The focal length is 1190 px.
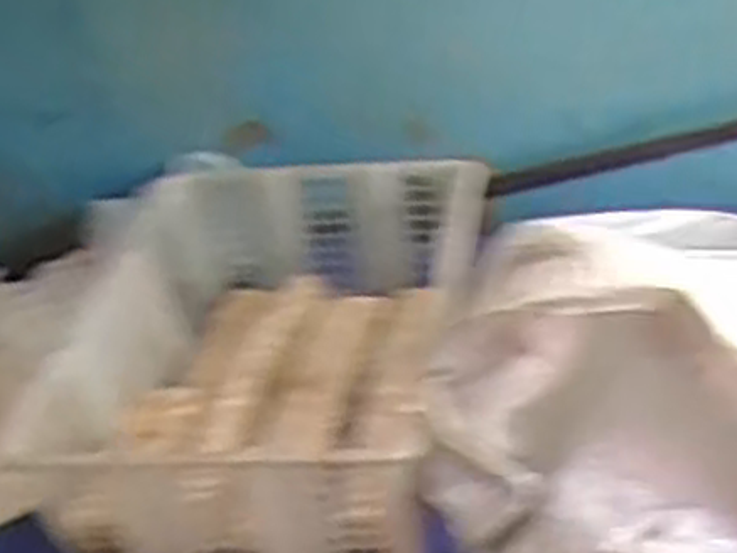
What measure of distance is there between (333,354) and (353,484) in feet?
0.952

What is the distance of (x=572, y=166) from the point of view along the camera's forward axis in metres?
1.303

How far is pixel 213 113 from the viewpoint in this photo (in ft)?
4.347

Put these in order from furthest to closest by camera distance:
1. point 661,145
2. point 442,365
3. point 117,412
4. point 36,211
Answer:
point 36,211, point 661,145, point 117,412, point 442,365

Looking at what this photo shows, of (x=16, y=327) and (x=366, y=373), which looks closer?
(x=366, y=373)

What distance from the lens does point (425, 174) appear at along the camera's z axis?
1.227 metres

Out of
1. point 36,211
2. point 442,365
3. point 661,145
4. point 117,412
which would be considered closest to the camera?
point 442,365

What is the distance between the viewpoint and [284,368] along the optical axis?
1.159 m

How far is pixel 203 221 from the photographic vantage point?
1.320 m

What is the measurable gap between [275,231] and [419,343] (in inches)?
8.88

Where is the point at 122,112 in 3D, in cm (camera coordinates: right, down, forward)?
(-27.8, -18.6, 135.7)

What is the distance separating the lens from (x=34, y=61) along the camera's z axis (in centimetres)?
132.0

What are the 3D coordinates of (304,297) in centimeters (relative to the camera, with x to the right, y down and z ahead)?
(-6.9, 2.3, 129.4)

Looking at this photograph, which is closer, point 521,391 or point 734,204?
point 521,391

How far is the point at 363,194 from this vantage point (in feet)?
4.130

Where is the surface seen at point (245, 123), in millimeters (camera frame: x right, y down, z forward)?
(-147, -183, 1431)

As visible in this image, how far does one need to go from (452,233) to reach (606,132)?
41.3 centimetres

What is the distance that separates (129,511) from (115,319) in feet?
0.721

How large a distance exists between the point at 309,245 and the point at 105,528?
42.9cm

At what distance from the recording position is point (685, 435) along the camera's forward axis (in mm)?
868

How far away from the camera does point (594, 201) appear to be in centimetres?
131.9

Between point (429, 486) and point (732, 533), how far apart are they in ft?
0.745
